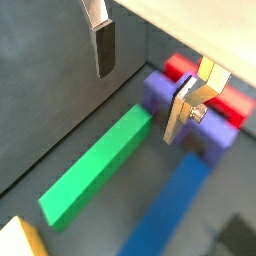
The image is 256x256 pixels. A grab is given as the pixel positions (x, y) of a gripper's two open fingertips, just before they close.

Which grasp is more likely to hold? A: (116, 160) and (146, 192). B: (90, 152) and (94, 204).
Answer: B

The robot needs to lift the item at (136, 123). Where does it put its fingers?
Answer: [[89, 144], [118, 189]]

